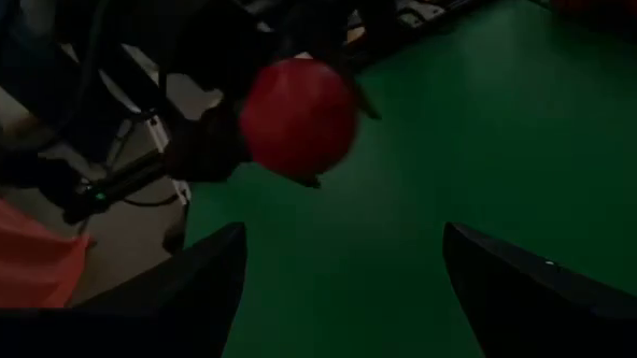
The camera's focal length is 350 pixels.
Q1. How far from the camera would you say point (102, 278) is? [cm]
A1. Roughly 186.4 cm.

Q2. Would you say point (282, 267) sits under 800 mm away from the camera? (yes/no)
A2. Yes.

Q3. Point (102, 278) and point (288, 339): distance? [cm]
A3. Roughly 198.4 cm.

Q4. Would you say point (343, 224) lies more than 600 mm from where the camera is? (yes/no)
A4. No.

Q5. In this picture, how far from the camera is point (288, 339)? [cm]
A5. Roughly 29.0 cm.

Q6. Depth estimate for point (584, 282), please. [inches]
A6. Roughly 2.7 in.

